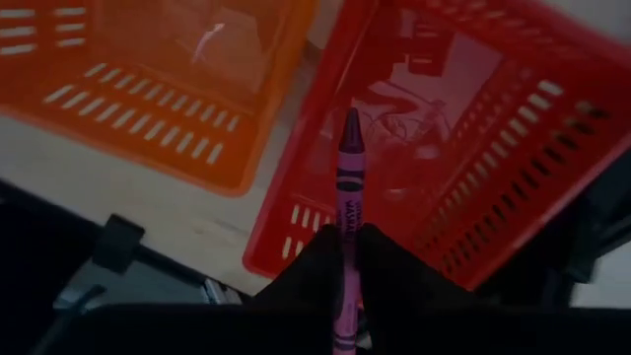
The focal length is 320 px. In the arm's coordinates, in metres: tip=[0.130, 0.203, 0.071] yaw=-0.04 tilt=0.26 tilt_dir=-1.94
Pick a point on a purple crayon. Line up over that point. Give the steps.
Purple crayon: pixel (349, 180)
Going straight down, the gripper lands at: (350, 127)
Gap right in the image ~ -0.001 m
Gap up in the image ~ 0.022 m, ignoring height (the point only appears below the landing spot because of the viewpoint)
Image right, in the arm's axes = (cos(yaw), sin(yaw)) = (cos(-0.04), sin(-0.04)) = (0.999, -0.040)
Image up, in the arm's axes = (-sin(yaw), cos(yaw)) = (0.040, 0.999)
Move = gap right * image right + gap up * image up = -0.001 * (0.999, -0.040) + 0.022 * (0.040, 0.999) = (0.000, 0.022) m
Goal = tip + move = (0.130, 0.203) + (0.000, 0.022) = (0.130, 0.225) m
Distance to move = sqrt(0.000**2 + 0.022**2) = 0.022 m
Lined up before the move (within 0.02 m)? 0.022 >= 0.02, so no
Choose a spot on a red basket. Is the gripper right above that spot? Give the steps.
Red basket: pixel (487, 88)
Going straight down, the gripper lands at: (350, 127)
Gap right in the image ~ 0.067 m
Gap up in the image ~ 0.025 m
Image right, in the arm's axes = (cos(yaw), sin(yaw)) = (cos(-0.04), sin(-0.04)) = (0.999, -0.040)
Image up, in the arm's axes = (-sin(yaw), cos(yaw)) = (0.040, 0.999)
Move = gap right * image right + gap up * image up = 0.067 * (0.999, -0.040) + 0.025 * (0.040, 0.999) = (0.068, 0.022) m
Goal = tip + move = (0.130, 0.203) + (0.068, 0.022) = (0.198, 0.225) m
Distance to move = sqrt(0.068**2 + 0.022**2) = 0.071 m
Lined up (within 0.02 m)? 0.071 >= 0.02, so no
